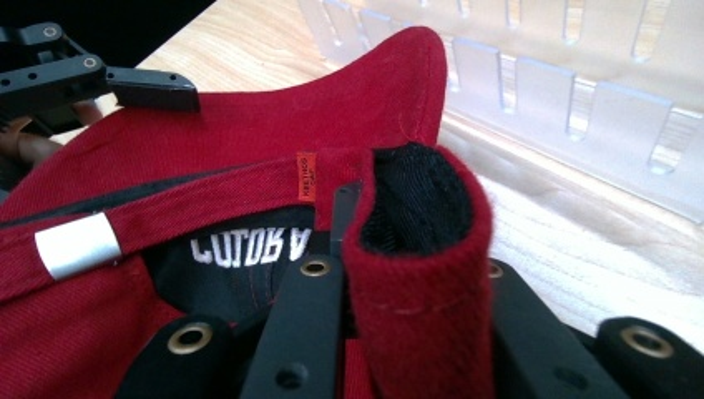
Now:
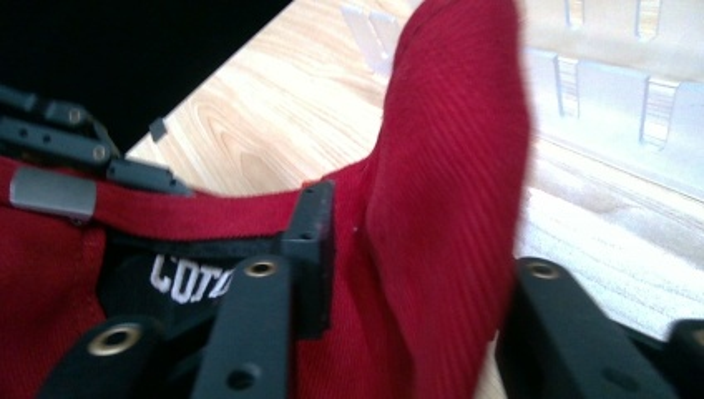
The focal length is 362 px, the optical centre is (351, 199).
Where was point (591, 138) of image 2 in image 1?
[527, 129]
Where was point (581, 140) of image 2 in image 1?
[518, 130]
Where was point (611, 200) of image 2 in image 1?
[542, 184]
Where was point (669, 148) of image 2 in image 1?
[589, 139]
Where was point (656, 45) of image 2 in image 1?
[579, 48]
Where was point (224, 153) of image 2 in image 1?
hidden
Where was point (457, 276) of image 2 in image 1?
moved
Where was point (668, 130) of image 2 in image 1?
[588, 123]
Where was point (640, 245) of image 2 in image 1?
[564, 223]
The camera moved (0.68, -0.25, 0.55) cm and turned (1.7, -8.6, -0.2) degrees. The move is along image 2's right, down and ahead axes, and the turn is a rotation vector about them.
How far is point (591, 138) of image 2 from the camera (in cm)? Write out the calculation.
In image 1: (527, 129)
Lens distortion: small
With the camera's turn undone = (527, 129) rotated by (-1.7, 8.6, 0.2) degrees = (599, 135)
Parallax in x = 599 - 591 = 8 px, too small to triangulate
Depth: about 19.0 cm
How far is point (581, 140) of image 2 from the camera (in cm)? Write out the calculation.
In image 1: (518, 130)
Lens distortion: small
With the camera's turn undone = (518, 130) rotated by (-1.7, 8.6, 0.2) degrees = (588, 136)
Parallax in x = 588 - 581 = 7 px, too small to triangulate
Depth: about 19.7 cm
